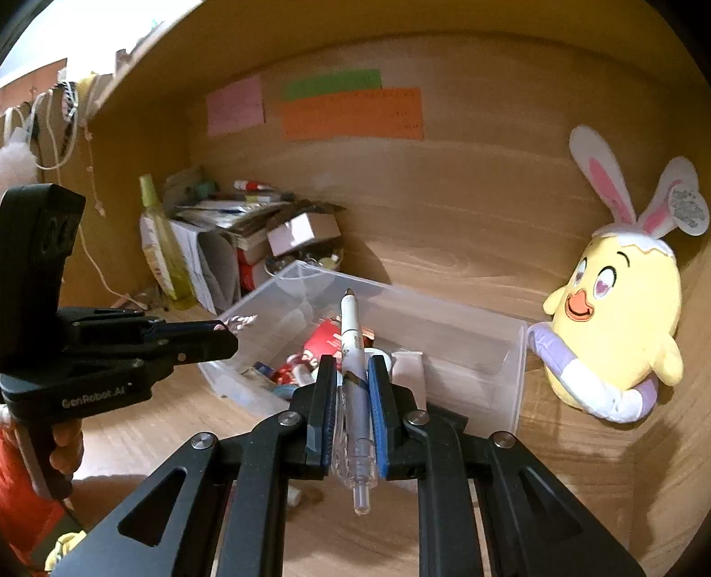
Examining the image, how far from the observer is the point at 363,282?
0.28 meters

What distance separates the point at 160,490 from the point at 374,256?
37.4cm

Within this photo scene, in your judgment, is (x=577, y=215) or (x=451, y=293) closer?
(x=577, y=215)

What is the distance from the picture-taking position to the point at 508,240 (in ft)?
0.97

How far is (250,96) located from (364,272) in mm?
340

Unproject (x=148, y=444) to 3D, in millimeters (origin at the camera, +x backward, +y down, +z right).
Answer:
(-191, 156, -208)

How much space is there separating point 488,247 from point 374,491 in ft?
0.95

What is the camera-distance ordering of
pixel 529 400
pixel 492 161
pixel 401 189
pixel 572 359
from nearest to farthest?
pixel 572 359 → pixel 529 400 → pixel 492 161 → pixel 401 189

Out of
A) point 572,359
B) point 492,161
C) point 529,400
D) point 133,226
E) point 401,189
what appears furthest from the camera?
point 133,226

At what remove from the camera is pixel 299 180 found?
387mm

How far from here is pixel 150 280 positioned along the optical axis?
1.469 feet

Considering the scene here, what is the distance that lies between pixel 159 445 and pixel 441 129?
1.473 ft

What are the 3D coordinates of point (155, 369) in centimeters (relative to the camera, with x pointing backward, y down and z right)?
(-10.4, 3.8, -9.5)

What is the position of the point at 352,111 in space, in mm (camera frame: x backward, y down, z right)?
(-300, -223, -3)

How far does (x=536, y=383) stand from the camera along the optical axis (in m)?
0.24

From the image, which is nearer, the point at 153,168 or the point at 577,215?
the point at 577,215

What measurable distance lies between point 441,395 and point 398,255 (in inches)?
7.82

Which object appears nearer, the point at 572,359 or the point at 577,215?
the point at 572,359

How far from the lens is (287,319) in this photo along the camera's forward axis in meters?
0.32

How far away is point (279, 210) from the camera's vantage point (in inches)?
14.54

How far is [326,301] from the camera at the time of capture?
0.33m

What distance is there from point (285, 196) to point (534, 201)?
1.108ft

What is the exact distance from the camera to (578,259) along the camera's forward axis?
0.840 ft
